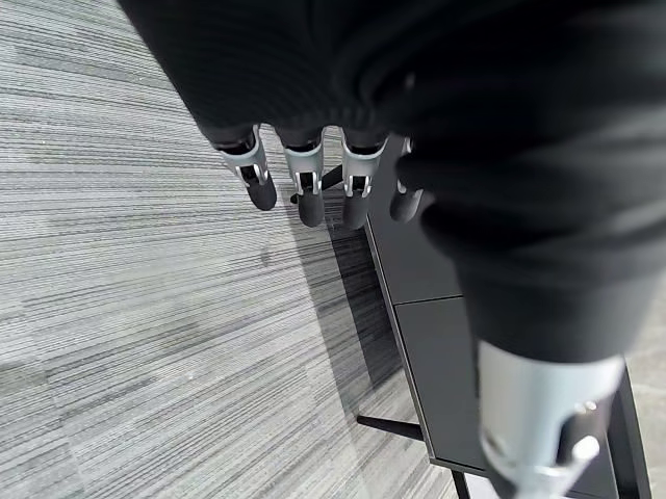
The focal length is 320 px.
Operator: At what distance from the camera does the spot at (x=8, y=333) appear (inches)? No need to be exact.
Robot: The camera is 17 in from the spot at (x=8, y=333).
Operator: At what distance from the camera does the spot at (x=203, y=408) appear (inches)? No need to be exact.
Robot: The camera is 24 in from the spot at (x=203, y=408).
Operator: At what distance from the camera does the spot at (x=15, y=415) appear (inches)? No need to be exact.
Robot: The camera is 17 in from the spot at (x=15, y=415).
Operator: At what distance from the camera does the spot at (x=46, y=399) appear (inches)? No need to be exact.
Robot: The camera is 18 in from the spot at (x=46, y=399).
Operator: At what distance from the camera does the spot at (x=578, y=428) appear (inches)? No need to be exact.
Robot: The camera is 3 in from the spot at (x=578, y=428).
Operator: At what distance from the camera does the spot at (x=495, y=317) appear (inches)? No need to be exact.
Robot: The camera is 3 in from the spot at (x=495, y=317).
